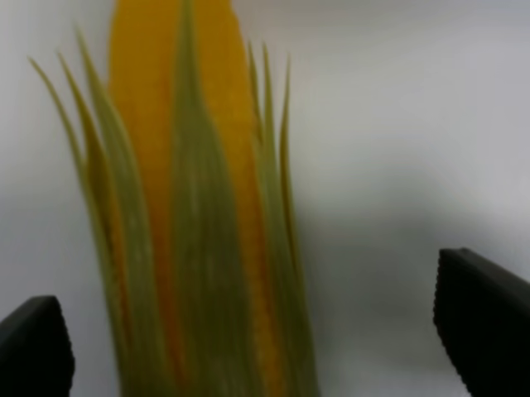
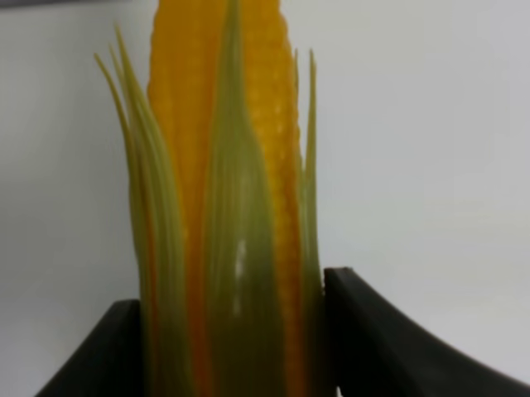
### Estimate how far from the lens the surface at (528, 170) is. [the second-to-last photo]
151 millimetres

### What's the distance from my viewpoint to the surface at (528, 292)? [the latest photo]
231 millimetres

